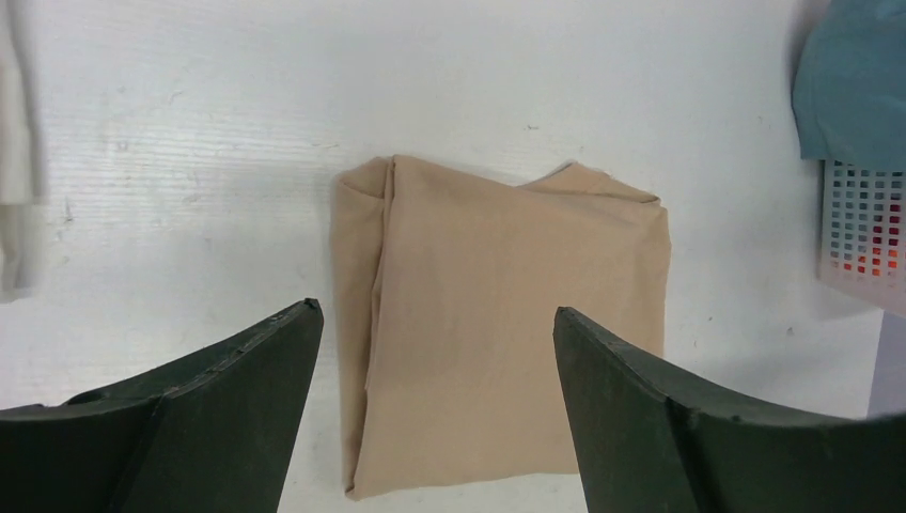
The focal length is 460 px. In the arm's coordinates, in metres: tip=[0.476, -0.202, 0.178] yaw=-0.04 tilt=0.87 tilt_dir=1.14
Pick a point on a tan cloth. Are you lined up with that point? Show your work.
Tan cloth: pixel (467, 251)
Where the gripper would land if it went straight down: (339, 264)
Offset right in the image ≈ 0.086 m
Offset up in the image ≈ 0.007 m
Image right, in the arm's axes = (cos(yaw), sin(yaw)) = (cos(-0.04), sin(-0.04)) = (0.999, -0.040)
Image up, in the arm's axes = (-sin(yaw), cos(yaw)) = (0.040, 0.999)
Move = offset right * image right + offset up * image up = 0.086 * (0.999, -0.040) + 0.007 * (0.040, 0.999) = (0.086, 0.004) m
Target = tip + move = (0.476, -0.202) + (0.086, 0.004) = (0.562, -0.198) m
Distance to move = sqrt(0.086^2 + 0.004^2) = 0.086 m
Lined up (within 0.02 m)? 0.086 >= 0.02, so no
